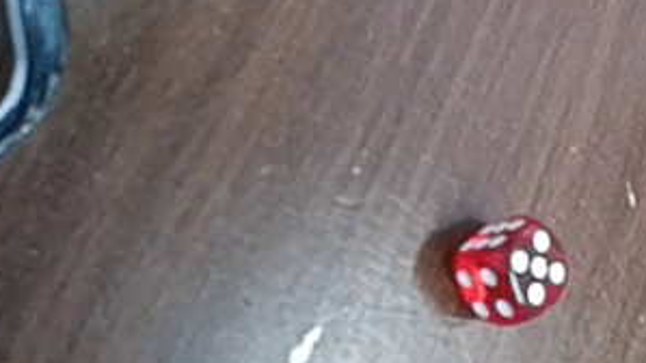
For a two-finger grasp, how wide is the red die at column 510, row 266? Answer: 2.1 cm
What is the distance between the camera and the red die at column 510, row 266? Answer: 12.4 cm
